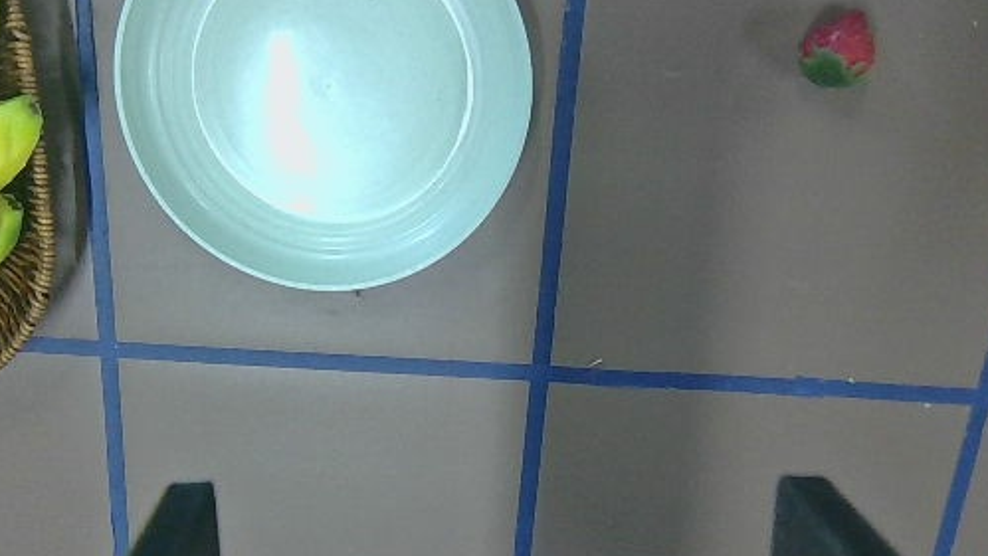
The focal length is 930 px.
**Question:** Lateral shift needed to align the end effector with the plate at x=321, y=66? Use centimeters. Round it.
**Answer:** 7 cm to the left.

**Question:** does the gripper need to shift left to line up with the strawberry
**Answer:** Nope.

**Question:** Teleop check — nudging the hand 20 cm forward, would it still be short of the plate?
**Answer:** Yep.

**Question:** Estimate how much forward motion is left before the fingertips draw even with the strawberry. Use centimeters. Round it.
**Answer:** 28 cm.

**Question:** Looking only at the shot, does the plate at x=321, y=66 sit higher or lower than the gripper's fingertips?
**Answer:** Higher.

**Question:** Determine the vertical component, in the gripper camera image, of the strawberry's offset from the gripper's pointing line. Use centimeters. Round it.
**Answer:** 8 cm up.

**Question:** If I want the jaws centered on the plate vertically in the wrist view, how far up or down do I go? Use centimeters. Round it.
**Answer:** 8 cm up.

